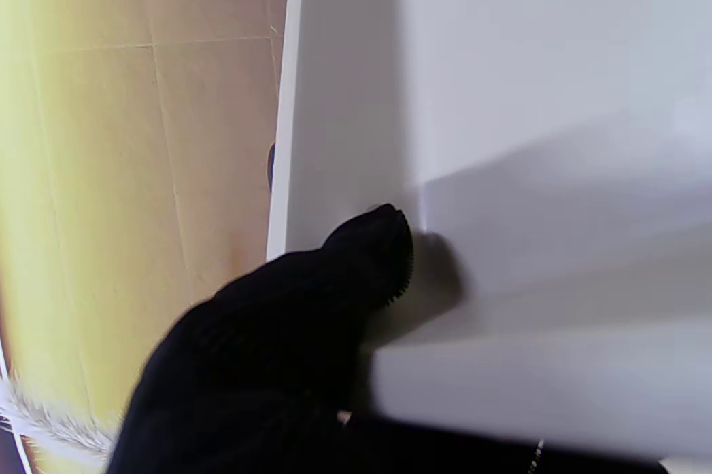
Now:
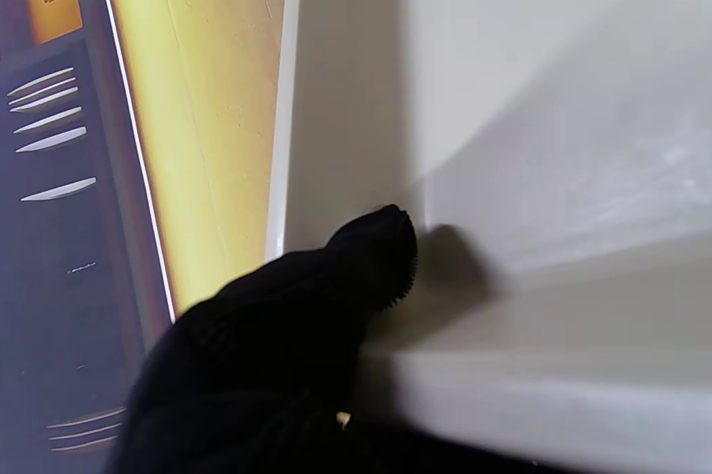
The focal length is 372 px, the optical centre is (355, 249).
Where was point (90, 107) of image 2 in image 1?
out of view
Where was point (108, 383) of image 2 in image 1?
out of view
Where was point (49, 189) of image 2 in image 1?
out of view
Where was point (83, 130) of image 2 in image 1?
out of view
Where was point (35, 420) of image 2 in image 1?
out of view
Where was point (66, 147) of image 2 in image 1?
out of view
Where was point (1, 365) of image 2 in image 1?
out of view
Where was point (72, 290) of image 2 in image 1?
out of view
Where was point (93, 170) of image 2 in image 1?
out of view
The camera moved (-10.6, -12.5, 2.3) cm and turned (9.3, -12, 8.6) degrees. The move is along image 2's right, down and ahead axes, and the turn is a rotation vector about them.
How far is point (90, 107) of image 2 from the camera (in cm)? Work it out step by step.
In image 1: out of view, so can't triangulate
Depth by eye ≈ 40.5 cm
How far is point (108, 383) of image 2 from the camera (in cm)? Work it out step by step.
In image 1: out of view, so can't triangulate
Depth by eye ≈ 35.3 cm
